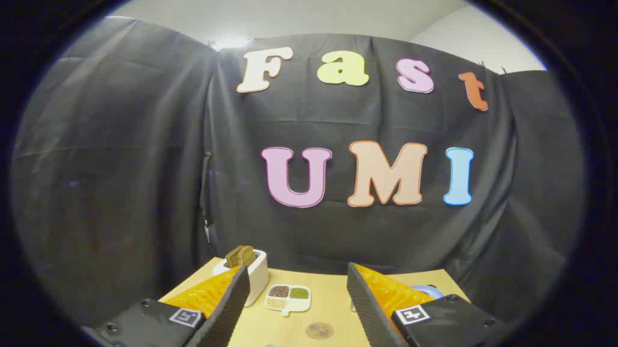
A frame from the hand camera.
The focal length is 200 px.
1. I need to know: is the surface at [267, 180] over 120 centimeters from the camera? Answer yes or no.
no
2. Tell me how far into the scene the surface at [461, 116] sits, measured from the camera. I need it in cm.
roughly 72.3 centimeters
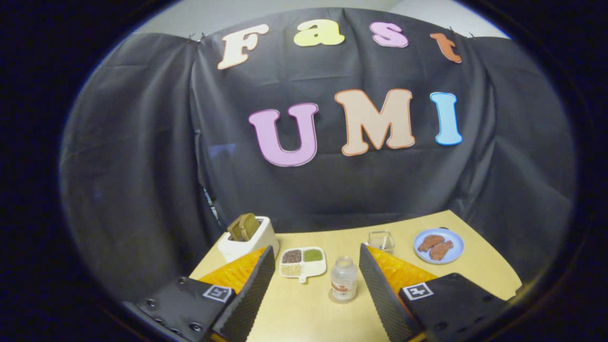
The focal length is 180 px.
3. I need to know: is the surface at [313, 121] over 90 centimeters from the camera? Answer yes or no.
no
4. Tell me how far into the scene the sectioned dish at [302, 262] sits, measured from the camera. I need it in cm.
roughly 47.7 centimeters
